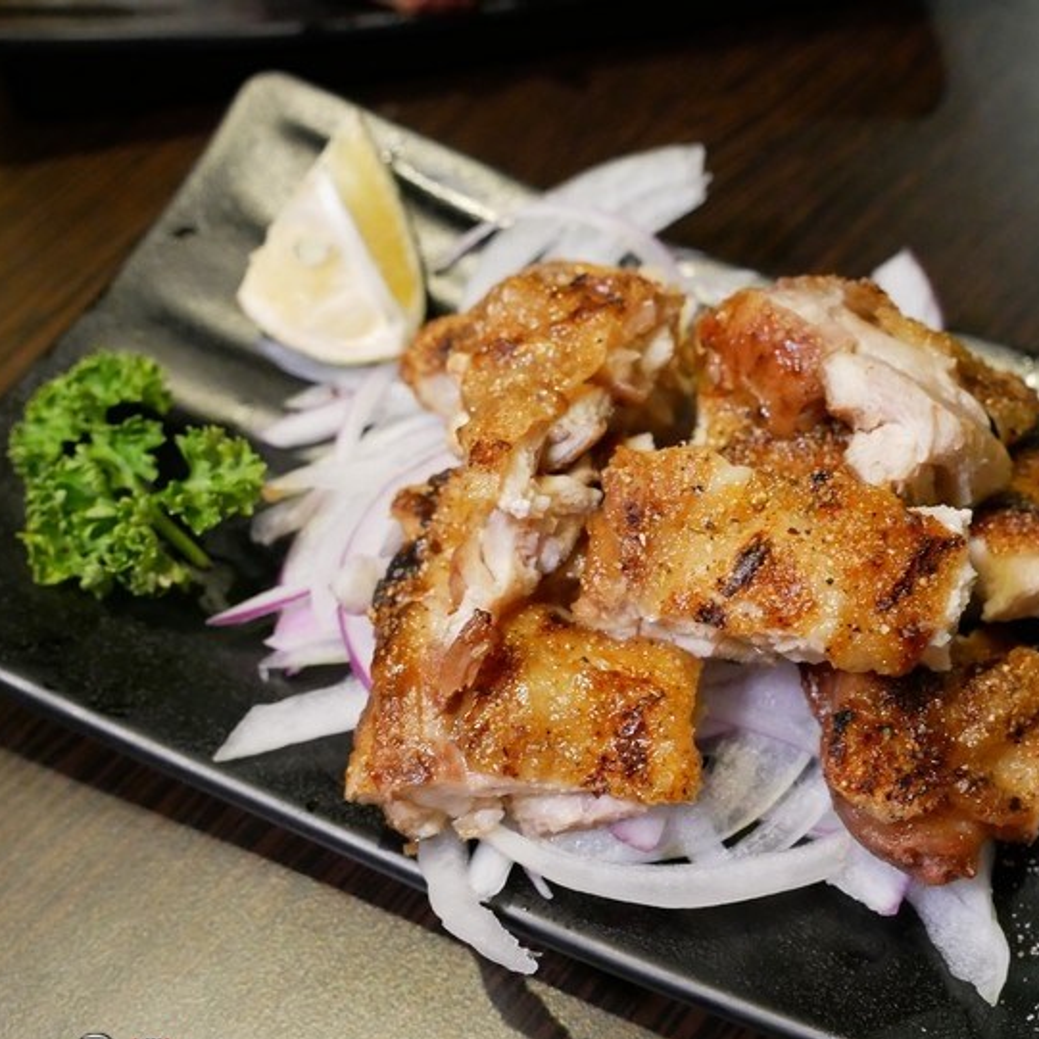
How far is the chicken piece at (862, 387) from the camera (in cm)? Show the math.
Edge pixels: (733, 294), (995, 493)
Actual span: about 6.7 cm
Apparent span = sqrt((995 - 733)^2 + (493 - 294)^2) = 329 px
Focal length: about 1600 px
Depth = focal length * actual span / apparent span = 1600 * 6.7 / 329 = 32.6 cm
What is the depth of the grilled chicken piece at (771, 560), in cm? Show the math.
Edge pixels: (586, 522), (969, 599)
Actual span: about 7.3 cm
Apparent span = sqrt((969 - 586)^2 + (599 - 522)^2) = 391 px
Depth = focal length * actual span / apparent span = 1600 * 7.3 / 391 = 29.9 cm
